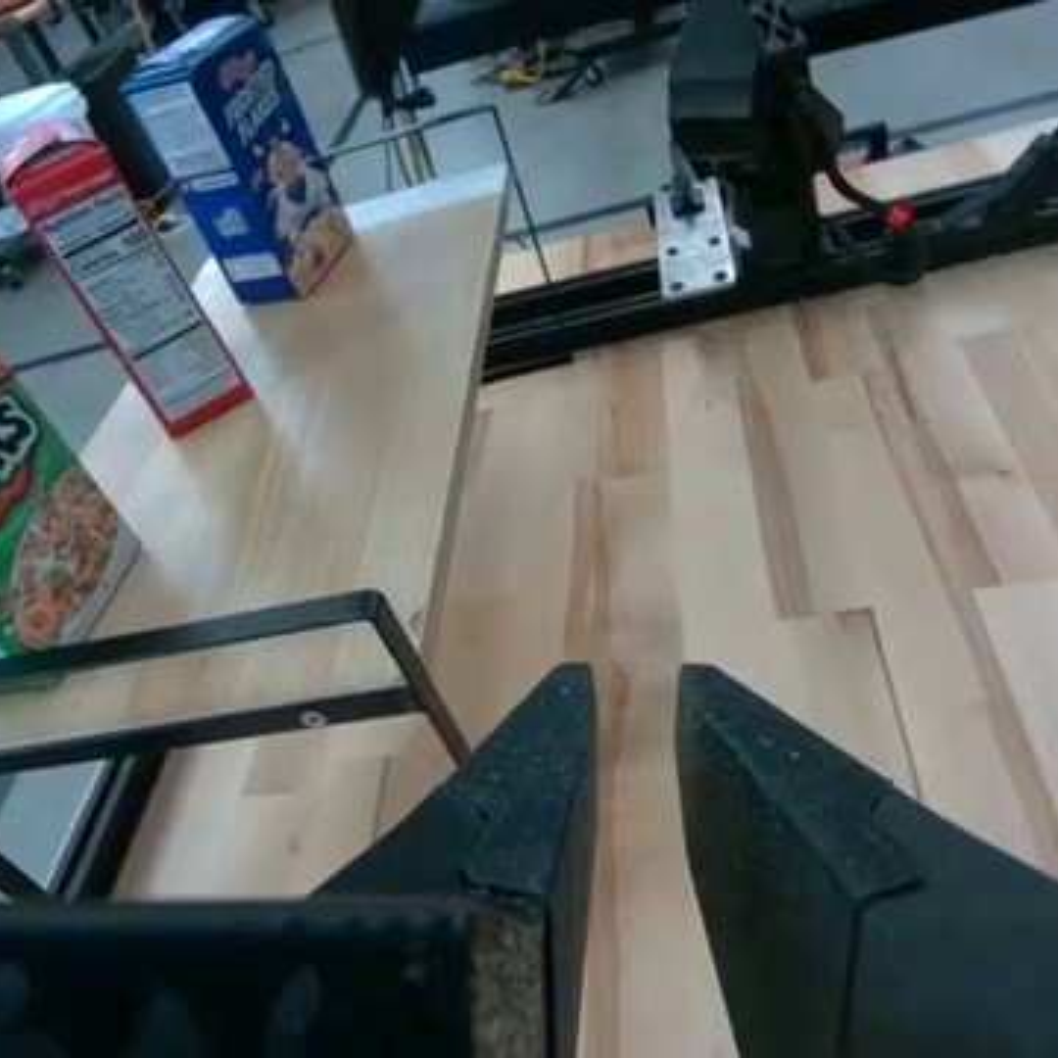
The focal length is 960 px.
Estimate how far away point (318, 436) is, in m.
0.393
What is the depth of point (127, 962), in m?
0.035
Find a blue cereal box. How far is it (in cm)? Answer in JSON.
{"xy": [210, 92], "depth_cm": 43.1}
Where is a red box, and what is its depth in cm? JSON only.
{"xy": [66, 189], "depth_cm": 36.0}
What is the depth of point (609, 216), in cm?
276.5
